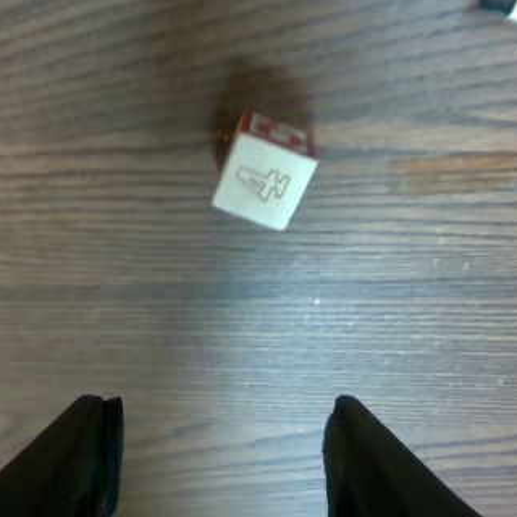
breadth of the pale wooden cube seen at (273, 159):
29 millimetres.
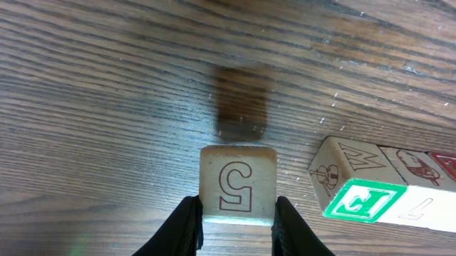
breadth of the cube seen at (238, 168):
30 millimetres.
